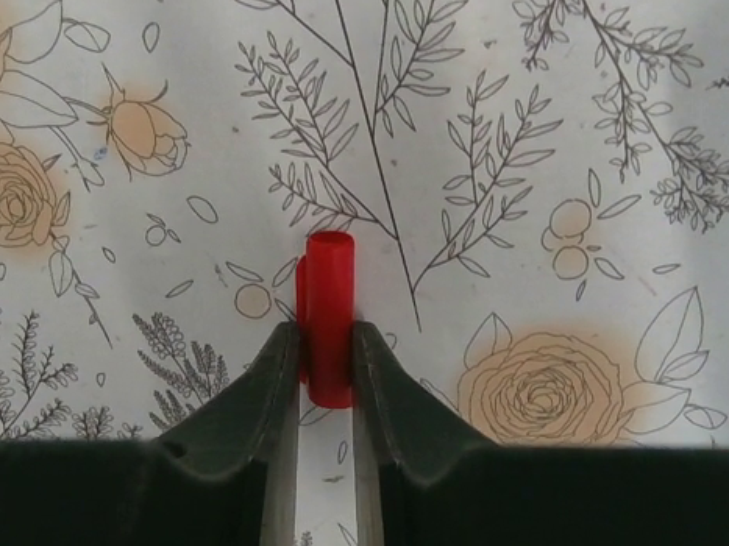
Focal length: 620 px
- Tell me the distance from the camera to point column 281, row 429. Measure in cm.
- 8.5 cm.
- distance camera point column 163, row 244
Measure in cm.
- 14.6 cm.
- Q: distance between point column 56, row 294 and point column 520, row 134, in cm?
- 11.9 cm.
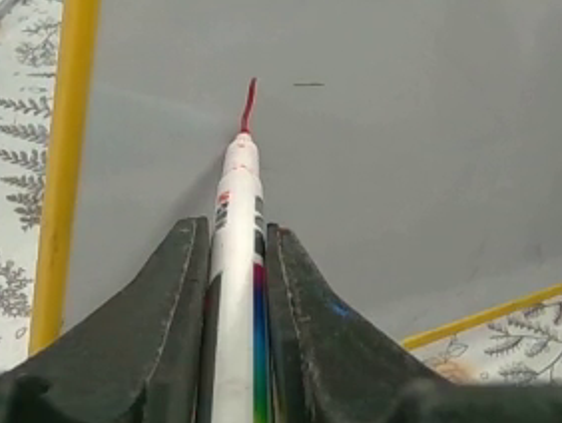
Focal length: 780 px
- Tell me the distance from the camera to point column 333, row 248. Measure in cm.
- 24.9 cm.
- distance camera point column 206, row 326
Measure in cm.
- 11.5 cm.
- Q: distance between point column 84, row 266 and point column 333, row 248, in cm?
- 8.9 cm.
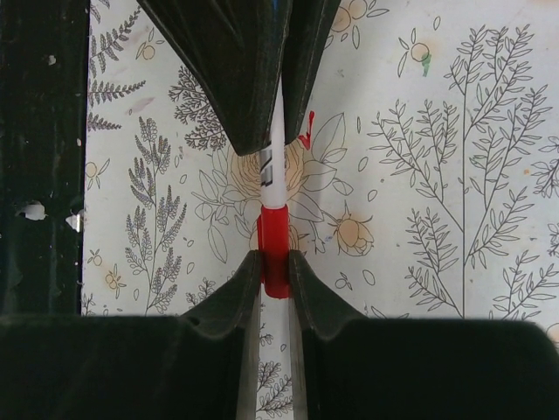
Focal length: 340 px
- Tell me the distance from the camera to point column 238, row 224. Measure in cm.
- 17.8 cm.
- distance camera point column 483, row 132
Measure in cm.
- 15.3 cm.
- Q: distance between point column 302, row 184 and point column 238, row 224, in cm?
- 3.9 cm.
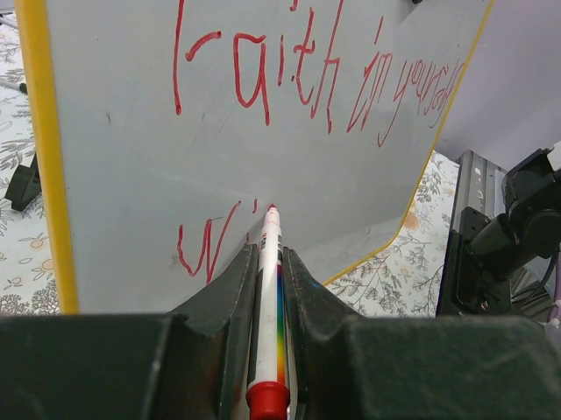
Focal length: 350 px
- Tell me the distance from the camera to point column 335, row 213. Measure in cm.
- 25.5 cm.
- distance camera point column 343, row 289
Measure in cm.
- 35.2 cm.
- Q: distance between point column 414, row 210 and point column 335, row 213, in cm?
- 27.2 cm.
